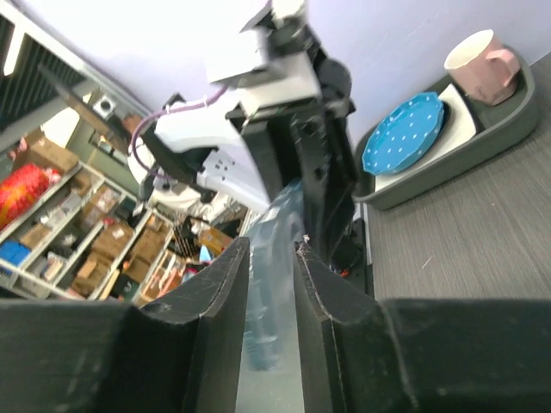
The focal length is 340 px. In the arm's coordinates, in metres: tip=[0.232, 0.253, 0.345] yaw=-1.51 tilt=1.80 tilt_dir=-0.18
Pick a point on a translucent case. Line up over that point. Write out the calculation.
Translucent case: at (274, 225)
Going straight down, the gripper lands: below the picture
Error right in the picture ≈ -0.011 m
Error up in the picture ≈ 0.041 m
Picture right, in the arm's axes = (cos(yaw), sin(yaw)) = (cos(-1.51), sin(-1.51)) = (0.061, -0.998)
Picture up, in the arm's axes = (-sin(yaw), cos(yaw)) = (0.998, 0.061)
Move = error right · picture right + error up · picture up = -0.011 · (0.061, -0.998) + 0.041 · (0.998, 0.061) = (0.040, 0.013) m
Target = tip + move = (0.232, 0.253) + (0.040, 0.013) = (0.272, 0.266) m
Length of the move = √(0.040² + 0.013²) = 0.042 m
Lined up already (within 0.02 m)? 0.042 ≥ 0.02, so no
